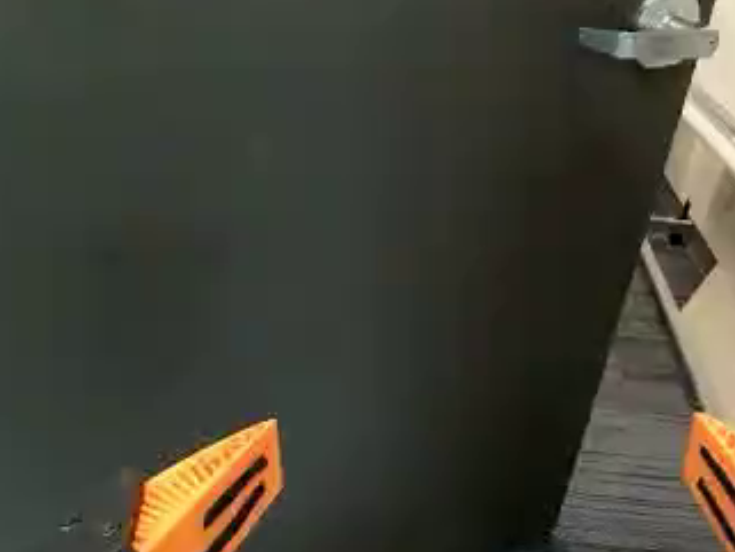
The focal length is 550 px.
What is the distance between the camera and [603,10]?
21.13 inches

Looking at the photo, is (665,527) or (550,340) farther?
(665,527)

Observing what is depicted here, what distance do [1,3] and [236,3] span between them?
0.494 feet

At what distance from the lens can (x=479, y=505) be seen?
94.9 cm

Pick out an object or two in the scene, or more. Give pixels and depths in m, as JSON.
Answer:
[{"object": "silver handle", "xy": [656, 35], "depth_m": 0.517}]

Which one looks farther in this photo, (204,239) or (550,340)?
(550,340)

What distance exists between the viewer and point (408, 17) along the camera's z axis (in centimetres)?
49.0

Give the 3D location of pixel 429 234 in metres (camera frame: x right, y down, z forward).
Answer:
(0.069, -0.045, 0.615)

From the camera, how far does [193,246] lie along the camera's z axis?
544mm

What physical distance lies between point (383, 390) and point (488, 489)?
0.36 m

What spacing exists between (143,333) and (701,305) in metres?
1.59

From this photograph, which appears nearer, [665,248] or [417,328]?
[417,328]

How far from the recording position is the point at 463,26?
0.51 m

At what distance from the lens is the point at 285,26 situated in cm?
46.7

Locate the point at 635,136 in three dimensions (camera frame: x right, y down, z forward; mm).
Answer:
(323, -170, 629)

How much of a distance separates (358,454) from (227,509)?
0.63 m

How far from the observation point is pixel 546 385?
2.734 ft

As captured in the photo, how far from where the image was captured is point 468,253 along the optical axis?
0.65 m
